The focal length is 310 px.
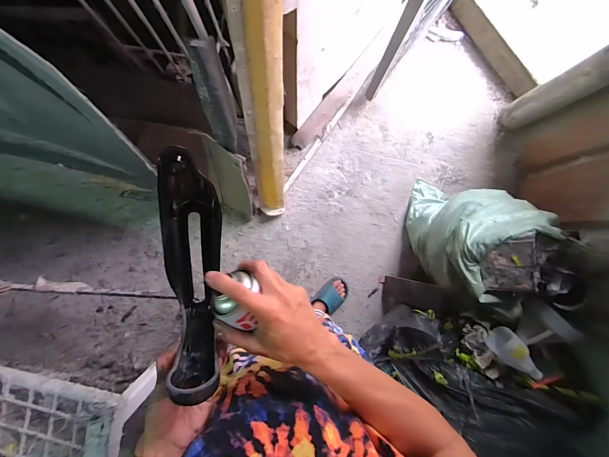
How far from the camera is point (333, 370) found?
356mm

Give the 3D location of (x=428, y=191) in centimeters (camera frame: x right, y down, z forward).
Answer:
(60.4, -17.8, 149.0)

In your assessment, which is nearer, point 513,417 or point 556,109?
point 513,417

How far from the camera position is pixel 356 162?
4.888 ft

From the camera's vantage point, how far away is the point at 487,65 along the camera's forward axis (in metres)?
1.429

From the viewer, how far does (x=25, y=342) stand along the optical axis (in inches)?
57.52

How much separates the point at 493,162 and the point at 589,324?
0.979 m

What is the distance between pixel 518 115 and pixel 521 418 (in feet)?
3.826

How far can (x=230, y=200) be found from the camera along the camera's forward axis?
1.425m

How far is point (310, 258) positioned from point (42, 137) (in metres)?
1.179

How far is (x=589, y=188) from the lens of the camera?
101.3 cm

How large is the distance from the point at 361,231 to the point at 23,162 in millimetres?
1649

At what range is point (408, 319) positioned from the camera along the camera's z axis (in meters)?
1.116

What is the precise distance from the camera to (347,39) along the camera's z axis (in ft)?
4.000

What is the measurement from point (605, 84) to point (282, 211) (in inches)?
47.08

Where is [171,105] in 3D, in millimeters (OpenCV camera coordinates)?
(-463, -430, 1072)

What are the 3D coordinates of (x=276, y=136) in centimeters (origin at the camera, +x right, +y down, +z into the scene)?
(-9.3, -30.7, 102.3)

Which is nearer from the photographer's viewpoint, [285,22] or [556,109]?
[285,22]

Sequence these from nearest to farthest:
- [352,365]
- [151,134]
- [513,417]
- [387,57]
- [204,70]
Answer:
[352,365] → [204,70] → [513,417] → [387,57] → [151,134]

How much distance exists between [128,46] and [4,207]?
1214mm

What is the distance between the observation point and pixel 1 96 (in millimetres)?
994

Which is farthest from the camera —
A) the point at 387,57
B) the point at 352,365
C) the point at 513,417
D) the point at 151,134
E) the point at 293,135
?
the point at 293,135

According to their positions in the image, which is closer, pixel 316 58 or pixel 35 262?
pixel 316 58
